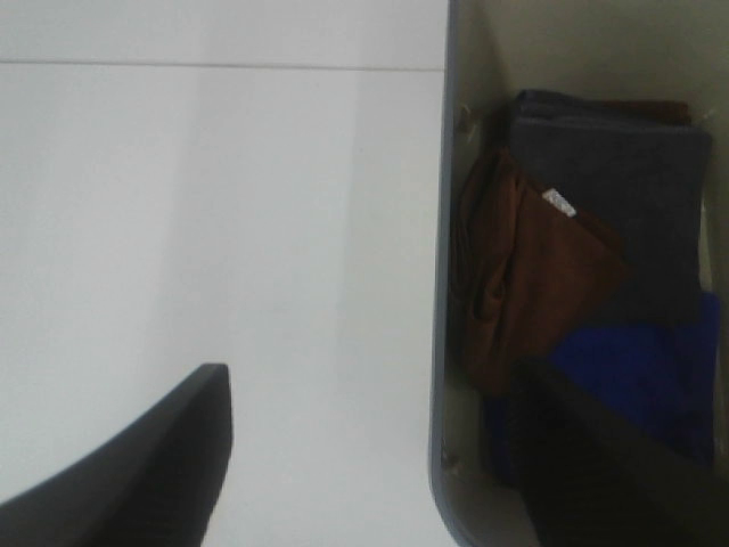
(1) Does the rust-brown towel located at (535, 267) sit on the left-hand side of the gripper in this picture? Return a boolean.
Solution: false
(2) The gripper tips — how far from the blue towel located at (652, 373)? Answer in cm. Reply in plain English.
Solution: From the fingertips, the distance to the blue towel located at (652, 373) comes to 38.4cm.
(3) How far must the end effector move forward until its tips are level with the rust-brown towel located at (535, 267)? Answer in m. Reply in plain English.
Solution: The remaining forward travel before the fingers are even with the rust-brown towel located at (535, 267) is 0.280m.
